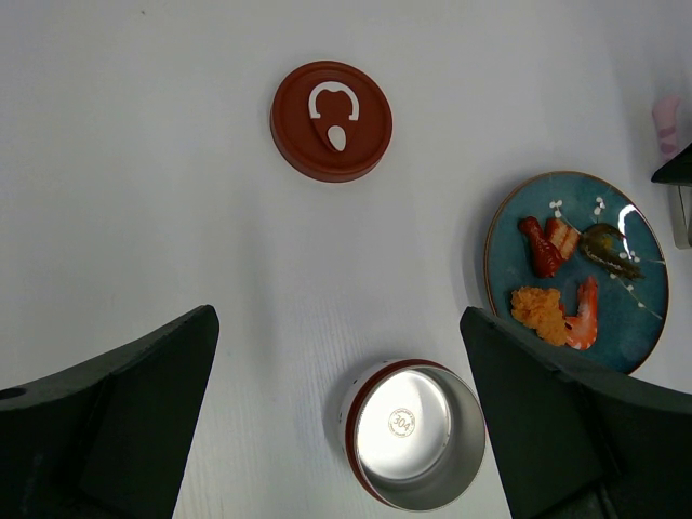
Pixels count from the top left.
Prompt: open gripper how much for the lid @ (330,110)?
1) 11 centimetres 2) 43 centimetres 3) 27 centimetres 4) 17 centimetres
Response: 1

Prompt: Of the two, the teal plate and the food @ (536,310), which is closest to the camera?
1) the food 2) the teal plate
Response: 1

